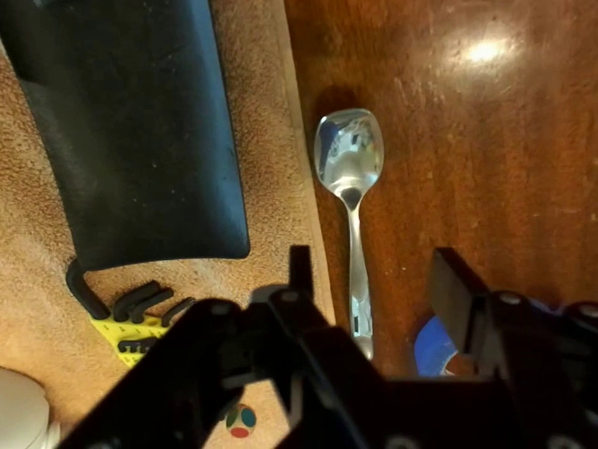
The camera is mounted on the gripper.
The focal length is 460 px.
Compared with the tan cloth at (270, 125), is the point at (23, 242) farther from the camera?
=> yes
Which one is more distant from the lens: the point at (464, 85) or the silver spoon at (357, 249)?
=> The silver spoon at (357, 249) is further.
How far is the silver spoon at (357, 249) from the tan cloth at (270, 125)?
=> The distance is about 9.4 cm.
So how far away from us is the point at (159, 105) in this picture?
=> 22.9 cm from the camera.
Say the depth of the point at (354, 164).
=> About 24.8 cm.
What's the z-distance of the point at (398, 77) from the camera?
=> The camera is 24.2 cm from the point at (398, 77).
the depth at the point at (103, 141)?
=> 23.4 cm, roughly.
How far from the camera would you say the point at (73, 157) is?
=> About 23.6 cm.
